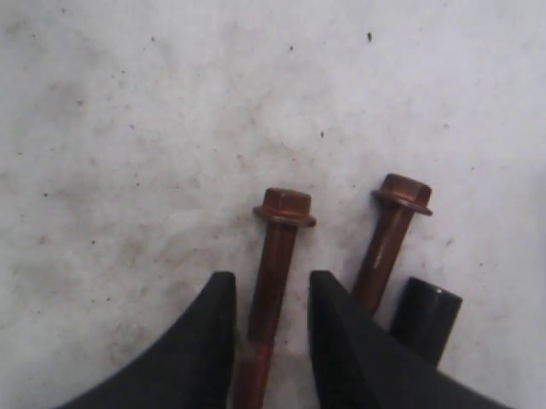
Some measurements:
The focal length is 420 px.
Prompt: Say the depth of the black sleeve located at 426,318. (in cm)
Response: Maybe 13.4 cm.

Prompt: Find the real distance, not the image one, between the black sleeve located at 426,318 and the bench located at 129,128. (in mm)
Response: Close to 112 mm.

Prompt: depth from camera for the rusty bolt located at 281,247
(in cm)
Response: Roughly 12.9 cm from the viewpoint.

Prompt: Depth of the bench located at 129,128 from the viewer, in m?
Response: It's about 0.132 m away.

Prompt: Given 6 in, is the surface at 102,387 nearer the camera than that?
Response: Yes

